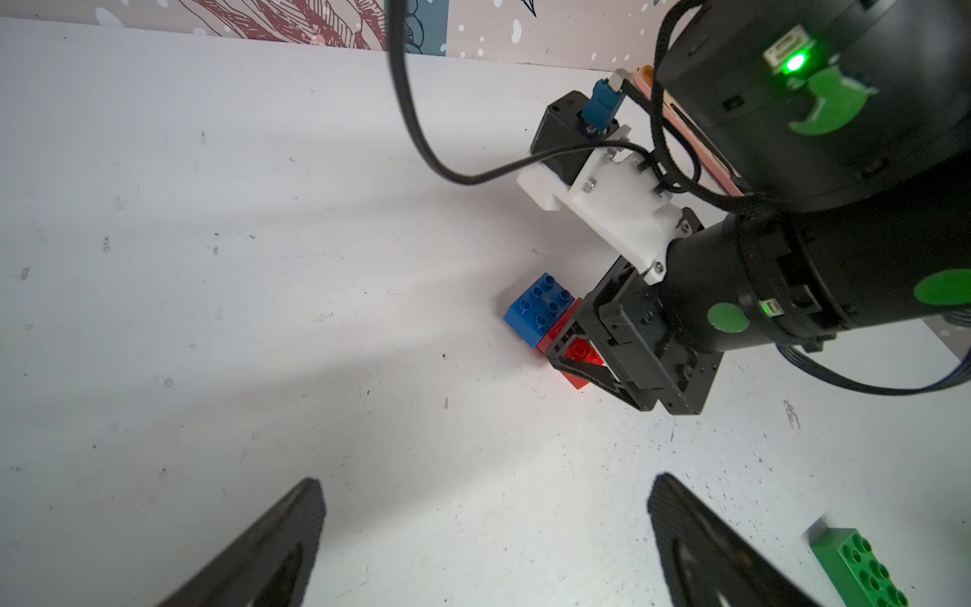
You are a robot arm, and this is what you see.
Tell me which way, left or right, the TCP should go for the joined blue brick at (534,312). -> Right.
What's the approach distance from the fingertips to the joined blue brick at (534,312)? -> 17.2 cm.
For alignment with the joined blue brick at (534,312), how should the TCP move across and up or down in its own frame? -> 4.0 cm to the right / 4.4 cm down.
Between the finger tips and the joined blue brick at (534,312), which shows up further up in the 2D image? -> The joined blue brick at (534,312).
